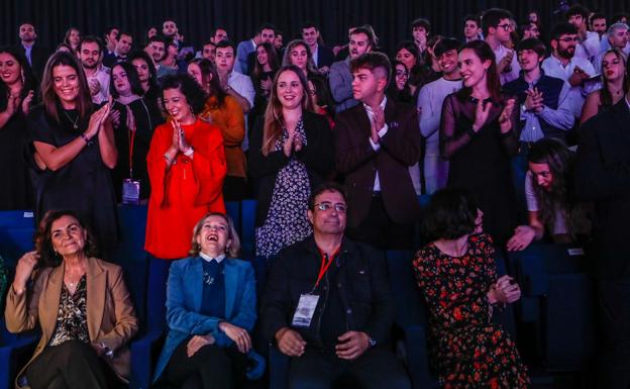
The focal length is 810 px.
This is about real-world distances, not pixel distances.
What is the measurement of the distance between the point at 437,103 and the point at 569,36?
6.14ft

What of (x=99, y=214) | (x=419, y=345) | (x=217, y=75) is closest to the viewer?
(x=419, y=345)

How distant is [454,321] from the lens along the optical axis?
3428 millimetres

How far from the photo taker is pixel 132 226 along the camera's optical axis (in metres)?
4.23

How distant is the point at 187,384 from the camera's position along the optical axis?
3.22 metres

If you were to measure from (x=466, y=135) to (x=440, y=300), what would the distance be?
2.99ft

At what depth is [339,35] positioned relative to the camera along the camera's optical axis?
1057 centimetres

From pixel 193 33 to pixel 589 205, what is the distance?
771cm

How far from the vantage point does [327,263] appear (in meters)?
3.48

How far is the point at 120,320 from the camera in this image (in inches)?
138

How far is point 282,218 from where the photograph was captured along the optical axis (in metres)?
3.85

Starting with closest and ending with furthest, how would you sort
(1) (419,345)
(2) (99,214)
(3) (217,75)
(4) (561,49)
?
(1) (419,345) → (2) (99,214) → (3) (217,75) → (4) (561,49)

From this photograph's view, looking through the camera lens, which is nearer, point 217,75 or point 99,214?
point 99,214

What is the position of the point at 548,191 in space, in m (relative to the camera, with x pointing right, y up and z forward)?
(1.12, 0.01, 3.89)

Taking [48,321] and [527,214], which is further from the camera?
[527,214]

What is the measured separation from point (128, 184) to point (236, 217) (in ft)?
2.04

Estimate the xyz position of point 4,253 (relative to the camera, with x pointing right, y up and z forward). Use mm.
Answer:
(-1521, -287, 3957)

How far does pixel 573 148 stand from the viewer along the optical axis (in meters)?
4.56

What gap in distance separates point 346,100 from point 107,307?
2.43m

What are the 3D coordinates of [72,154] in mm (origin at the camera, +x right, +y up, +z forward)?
(-1163, 193, 3867)

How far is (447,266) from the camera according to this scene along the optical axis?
137 inches

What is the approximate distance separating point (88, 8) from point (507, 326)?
8591 mm

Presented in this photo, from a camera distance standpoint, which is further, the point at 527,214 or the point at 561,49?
the point at 561,49
